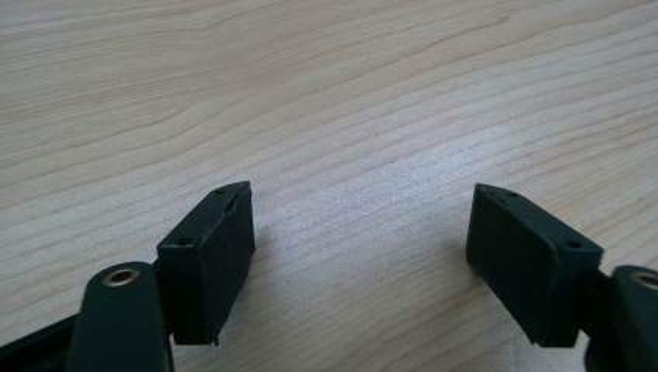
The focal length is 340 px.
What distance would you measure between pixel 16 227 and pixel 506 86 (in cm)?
18.7

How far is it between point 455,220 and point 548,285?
0.047 metres

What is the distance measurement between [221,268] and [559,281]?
0.218 feet

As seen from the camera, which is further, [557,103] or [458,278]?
[557,103]

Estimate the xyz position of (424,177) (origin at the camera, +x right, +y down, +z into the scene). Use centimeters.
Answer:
(3.3, -0.3, 11.8)

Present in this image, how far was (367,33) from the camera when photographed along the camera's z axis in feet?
0.518

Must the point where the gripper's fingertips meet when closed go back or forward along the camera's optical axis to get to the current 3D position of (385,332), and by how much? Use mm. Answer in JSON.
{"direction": "back", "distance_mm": 21}

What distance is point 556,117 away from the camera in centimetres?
13.2

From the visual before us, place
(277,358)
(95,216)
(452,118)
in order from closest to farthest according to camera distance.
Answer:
(277,358), (95,216), (452,118)

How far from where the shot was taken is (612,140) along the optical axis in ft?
0.416

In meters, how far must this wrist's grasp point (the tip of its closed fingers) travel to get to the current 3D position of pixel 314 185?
0.017

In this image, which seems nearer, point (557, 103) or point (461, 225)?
point (461, 225)

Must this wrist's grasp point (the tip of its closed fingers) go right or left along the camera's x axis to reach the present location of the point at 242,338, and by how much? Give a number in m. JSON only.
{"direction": "left", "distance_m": 0.033}

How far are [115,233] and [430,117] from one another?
11.9cm

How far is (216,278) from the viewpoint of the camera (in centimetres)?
6.9

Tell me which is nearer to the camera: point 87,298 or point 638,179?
point 87,298

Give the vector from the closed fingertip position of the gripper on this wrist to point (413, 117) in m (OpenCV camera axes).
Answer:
(0.023, -0.035, 0.018)

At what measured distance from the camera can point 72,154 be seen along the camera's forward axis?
0.401 feet

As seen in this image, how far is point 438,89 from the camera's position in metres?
0.140

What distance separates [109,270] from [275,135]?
2.99 inches

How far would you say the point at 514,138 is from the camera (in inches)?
4.99

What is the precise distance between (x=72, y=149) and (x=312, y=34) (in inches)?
4.31

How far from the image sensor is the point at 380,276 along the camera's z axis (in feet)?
0.330

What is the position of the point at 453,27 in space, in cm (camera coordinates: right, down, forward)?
(6.0, -7.6, 16.0)

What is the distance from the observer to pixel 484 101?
0.136 m

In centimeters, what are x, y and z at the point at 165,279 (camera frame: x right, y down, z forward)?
(-3.1, 1.8, 6.4)

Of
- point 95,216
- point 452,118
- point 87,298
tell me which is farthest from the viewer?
point 452,118
